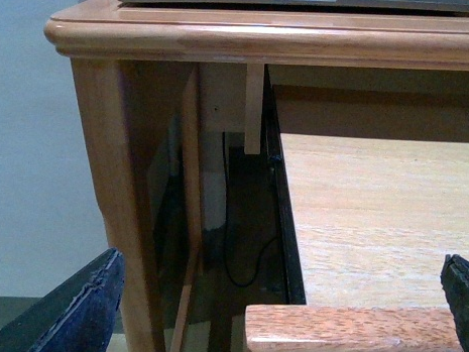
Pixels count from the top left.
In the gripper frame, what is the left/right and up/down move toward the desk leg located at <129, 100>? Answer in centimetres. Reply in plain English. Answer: Aligning the claw with the desk leg located at <129, 100> in the gripper's frame takes 10.2 cm to the left and 3.5 cm down.
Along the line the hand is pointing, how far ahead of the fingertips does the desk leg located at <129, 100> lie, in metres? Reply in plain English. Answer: The approach depth from the fingertips to the desk leg located at <129, 100> is about 0.235 m.
